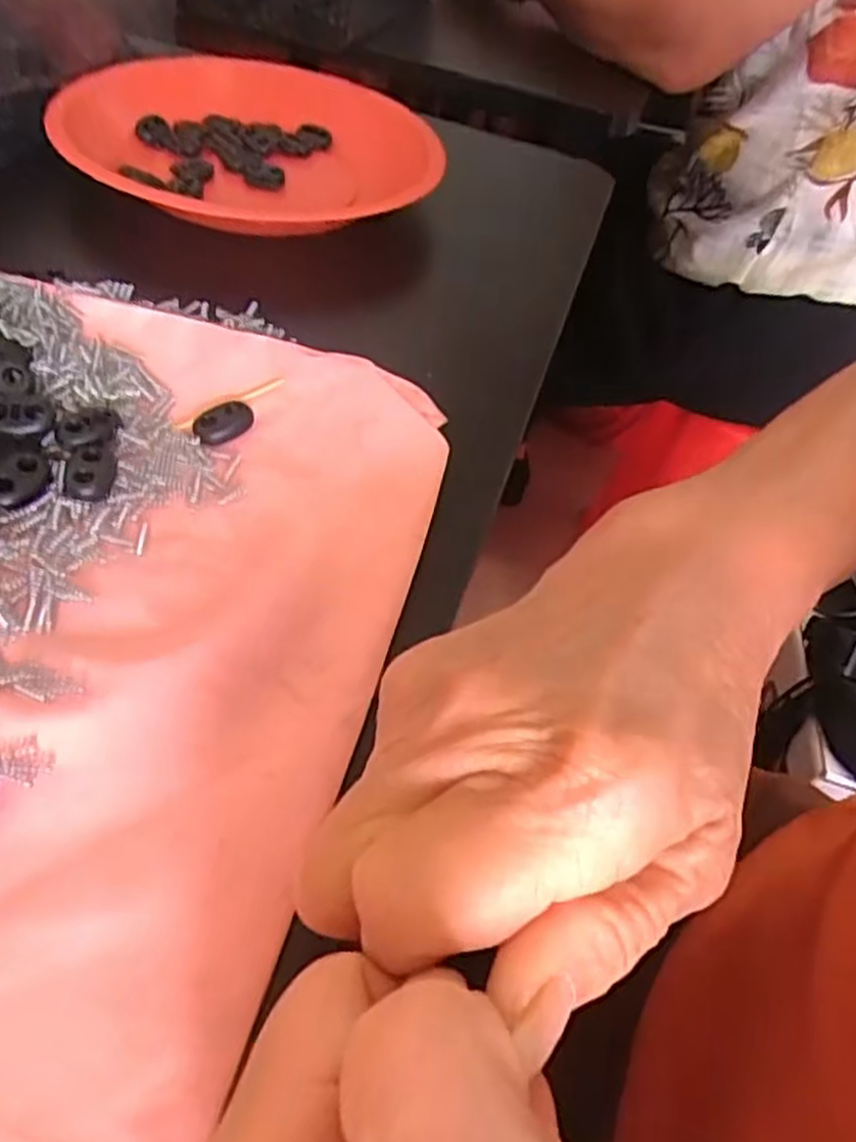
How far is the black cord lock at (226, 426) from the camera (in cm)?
27.5
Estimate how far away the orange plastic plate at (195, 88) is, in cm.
41.1
